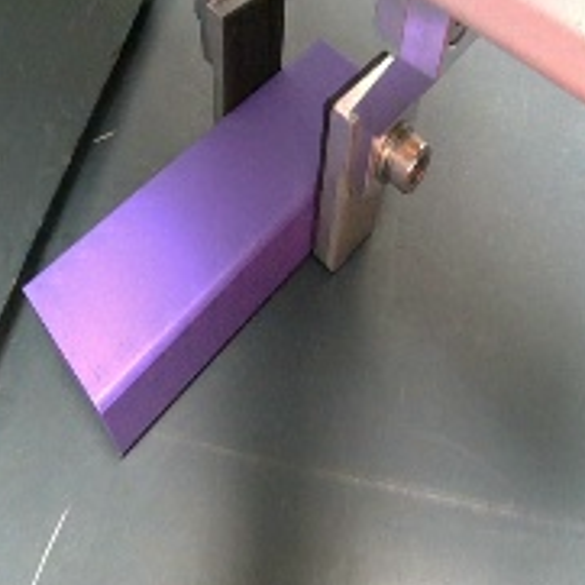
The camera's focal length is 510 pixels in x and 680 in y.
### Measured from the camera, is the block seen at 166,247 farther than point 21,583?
Yes

